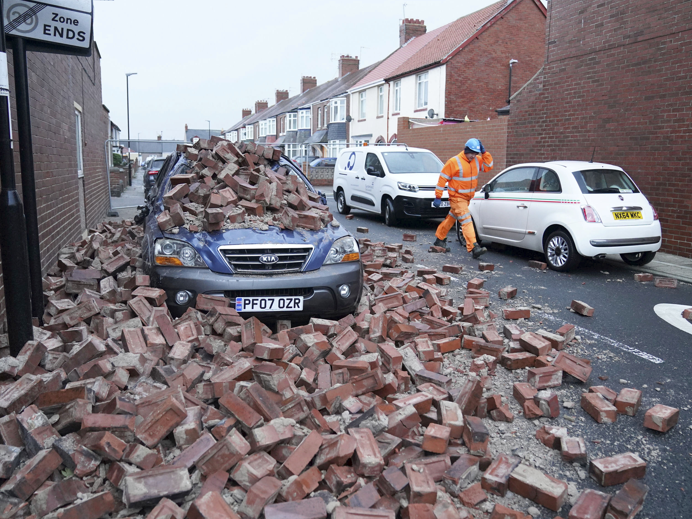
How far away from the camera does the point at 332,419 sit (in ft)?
11.0

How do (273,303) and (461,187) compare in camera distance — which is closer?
(273,303)

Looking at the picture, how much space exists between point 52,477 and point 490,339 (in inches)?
136

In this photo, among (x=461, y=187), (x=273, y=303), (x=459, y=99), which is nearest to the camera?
(x=273, y=303)

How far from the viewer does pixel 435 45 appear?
1280 inches

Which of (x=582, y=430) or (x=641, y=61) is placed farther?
(x=641, y=61)

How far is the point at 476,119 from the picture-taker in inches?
1132

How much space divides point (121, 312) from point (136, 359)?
868mm

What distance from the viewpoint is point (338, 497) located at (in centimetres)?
266

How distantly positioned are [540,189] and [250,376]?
6983 millimetres

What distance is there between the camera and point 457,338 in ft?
16.0

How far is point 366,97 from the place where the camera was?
1509 inches

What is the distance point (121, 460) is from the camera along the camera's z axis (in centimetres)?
271

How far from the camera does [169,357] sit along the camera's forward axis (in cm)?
382

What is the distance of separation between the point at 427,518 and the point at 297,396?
1.03 m

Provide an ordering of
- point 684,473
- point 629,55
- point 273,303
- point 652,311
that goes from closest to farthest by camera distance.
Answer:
point 684,473 → point 273,303 → point 652,311 → point 629,55

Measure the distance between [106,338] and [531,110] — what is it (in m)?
12.3

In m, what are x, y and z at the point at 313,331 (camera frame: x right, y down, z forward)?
(-0.27, 0.58, 4.51)

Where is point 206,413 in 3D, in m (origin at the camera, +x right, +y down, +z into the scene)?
(-0.78, 0.87, 3.11)

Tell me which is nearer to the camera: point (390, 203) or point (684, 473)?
point (684, 473)

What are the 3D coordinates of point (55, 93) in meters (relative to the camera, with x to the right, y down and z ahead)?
(-4.35, -2.49, 8.24)

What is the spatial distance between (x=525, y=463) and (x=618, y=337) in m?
2.87

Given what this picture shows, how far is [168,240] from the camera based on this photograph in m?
4.82
